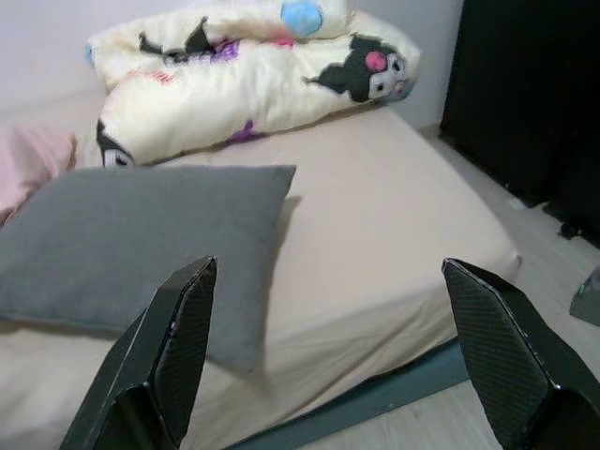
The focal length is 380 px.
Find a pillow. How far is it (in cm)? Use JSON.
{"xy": [142, 244], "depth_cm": 44.0}
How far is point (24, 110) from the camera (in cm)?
93.8
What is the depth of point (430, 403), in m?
0.810
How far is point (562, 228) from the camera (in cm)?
108.7
